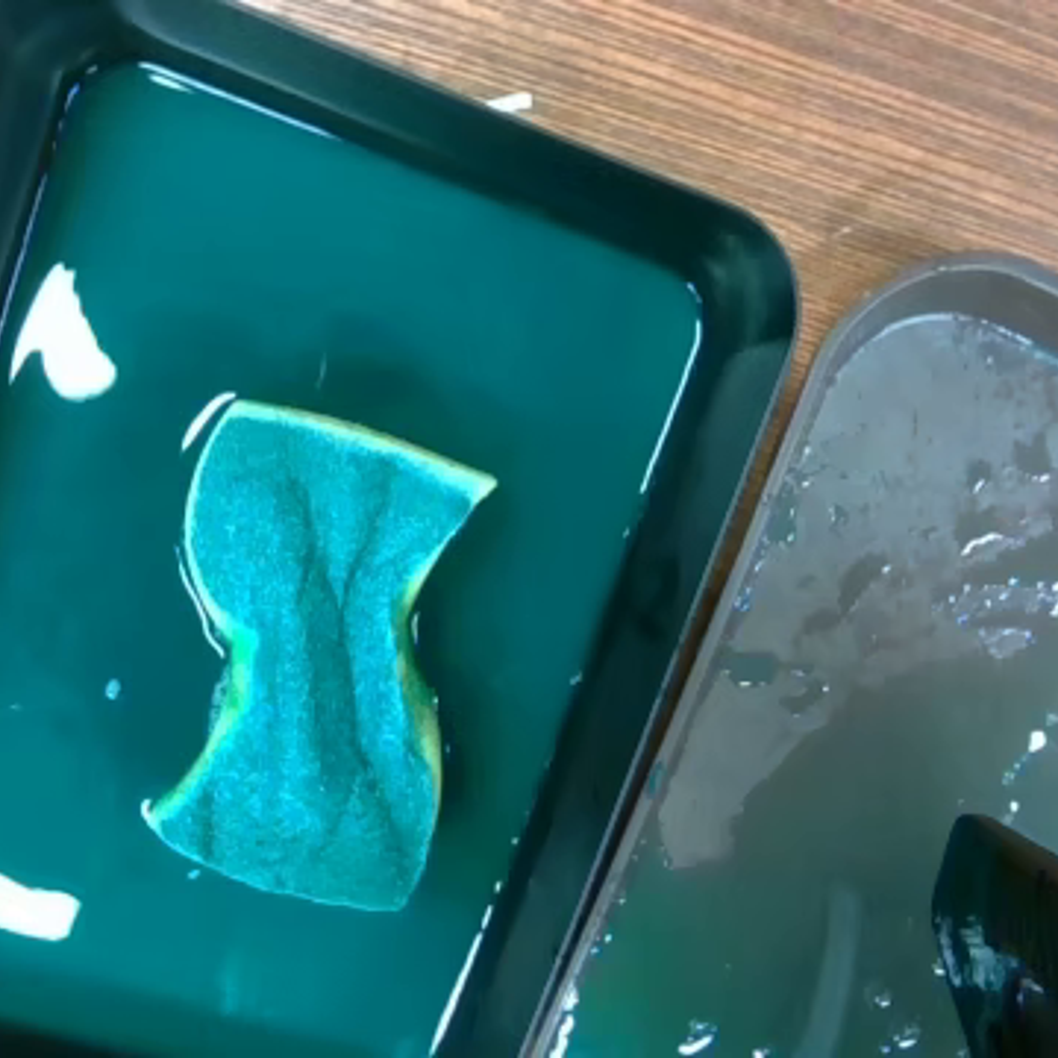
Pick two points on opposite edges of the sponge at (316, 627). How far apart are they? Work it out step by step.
Real size: about 11.6 cm
Edges: (270, 892), (352, 423)
Size in the image = sqrt((352 - 270)^2 + (892 - 423)^2) = 476 px
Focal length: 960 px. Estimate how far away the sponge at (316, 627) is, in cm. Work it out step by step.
Distance = focal length * real size / size in the image = 960 * 11.6 / 476 = 23.4 cm
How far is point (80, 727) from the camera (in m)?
0.252
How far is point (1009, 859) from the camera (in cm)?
8.2
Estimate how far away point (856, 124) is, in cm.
25.5
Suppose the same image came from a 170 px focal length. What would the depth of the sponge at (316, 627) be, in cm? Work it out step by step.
Distance = focal length * real size / size in the image = 170 * 11.6 / 476 = 4.1 cm
